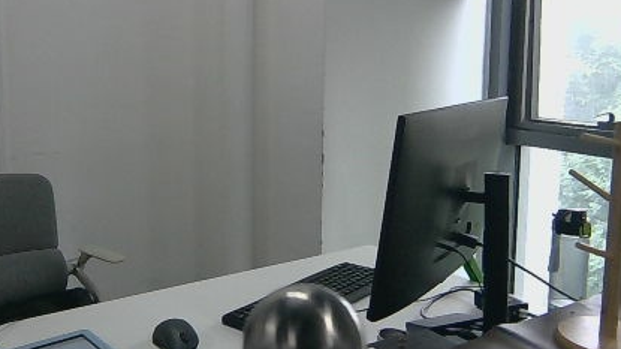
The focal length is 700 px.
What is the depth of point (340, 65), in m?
2.56
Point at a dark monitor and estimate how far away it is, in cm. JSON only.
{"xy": [443, 201], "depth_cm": 116.9}
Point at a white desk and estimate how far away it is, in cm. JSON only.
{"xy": [226, 331], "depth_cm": 134.3}
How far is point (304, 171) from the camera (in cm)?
262.7
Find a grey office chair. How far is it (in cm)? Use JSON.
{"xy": [15, 246], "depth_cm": 221.5}
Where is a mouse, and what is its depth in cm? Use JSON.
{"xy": [175, 334], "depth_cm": 125.9}
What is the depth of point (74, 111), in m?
2.76
